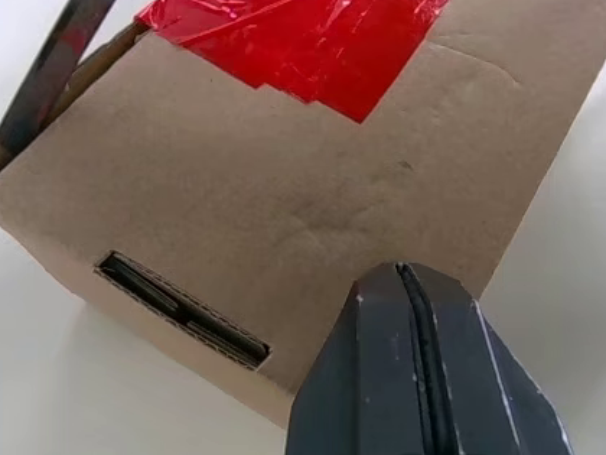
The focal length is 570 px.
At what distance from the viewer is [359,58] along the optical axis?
0.406 ft

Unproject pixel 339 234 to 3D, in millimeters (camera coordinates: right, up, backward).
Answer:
(7, -1, -103)

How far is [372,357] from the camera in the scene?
6.4 cm

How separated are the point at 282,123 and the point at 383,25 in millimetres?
36

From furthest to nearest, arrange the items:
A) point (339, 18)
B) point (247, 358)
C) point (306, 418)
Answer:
point (339, 18) > point (247, 358) > point (306, 418)

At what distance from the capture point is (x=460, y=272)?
10.2cm

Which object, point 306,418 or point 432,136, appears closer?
point 306,418

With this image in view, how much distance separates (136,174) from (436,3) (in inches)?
3.08

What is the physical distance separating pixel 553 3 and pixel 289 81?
2.67 inches

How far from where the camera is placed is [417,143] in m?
0.114

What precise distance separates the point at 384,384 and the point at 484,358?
0.013 m

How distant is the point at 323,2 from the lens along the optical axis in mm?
131

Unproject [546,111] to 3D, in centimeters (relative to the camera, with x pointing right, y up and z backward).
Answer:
(5.2, 2.5, -11.8)

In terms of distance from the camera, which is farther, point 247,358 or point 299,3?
point 299,3

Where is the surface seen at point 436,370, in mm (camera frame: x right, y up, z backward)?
(15, -16, -62)

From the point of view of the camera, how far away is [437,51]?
12.5 cm

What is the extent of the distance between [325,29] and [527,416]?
9.6cm

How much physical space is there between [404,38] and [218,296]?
0.072 metres

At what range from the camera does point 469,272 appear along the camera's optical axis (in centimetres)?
10.2

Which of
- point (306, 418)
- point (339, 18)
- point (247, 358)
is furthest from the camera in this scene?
point (339, 18)

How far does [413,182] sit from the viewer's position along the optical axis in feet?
0.358

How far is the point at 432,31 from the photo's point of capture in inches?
5.03
